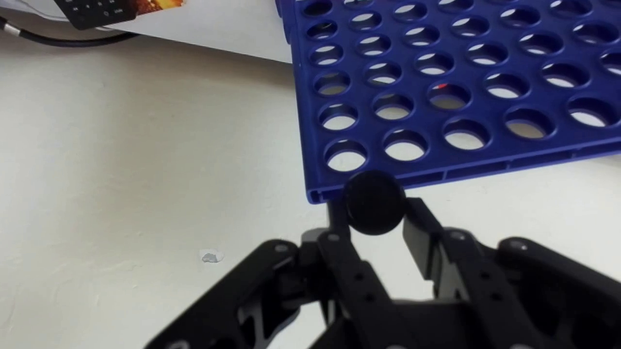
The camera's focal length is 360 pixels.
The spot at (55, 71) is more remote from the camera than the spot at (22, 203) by 7.6 cm.
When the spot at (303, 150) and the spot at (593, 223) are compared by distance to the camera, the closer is the spot at (303, 150).
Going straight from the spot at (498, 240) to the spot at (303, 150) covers 35.7 cm.
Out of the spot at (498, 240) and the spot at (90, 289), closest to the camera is the spot at (90, 289).
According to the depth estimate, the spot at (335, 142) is 21.6 cm from the camera.
